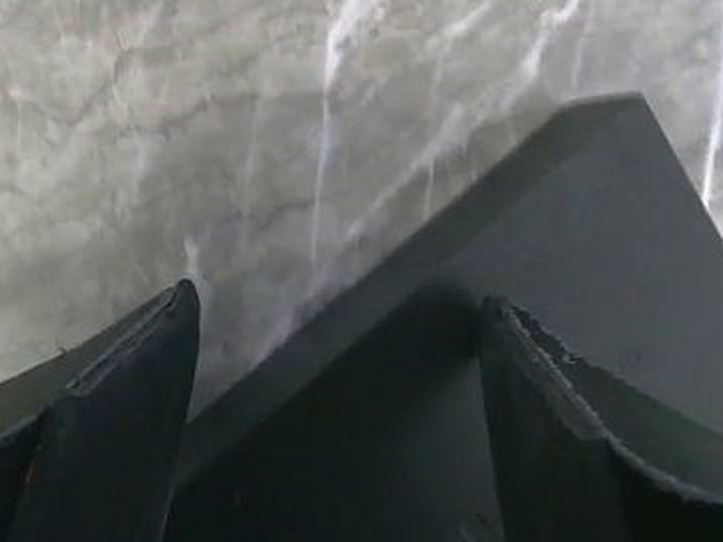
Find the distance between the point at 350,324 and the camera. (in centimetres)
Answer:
15.4 centimetres.
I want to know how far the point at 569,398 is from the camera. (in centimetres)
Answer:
9.4 centimetres.
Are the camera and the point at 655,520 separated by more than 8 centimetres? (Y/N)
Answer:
N.
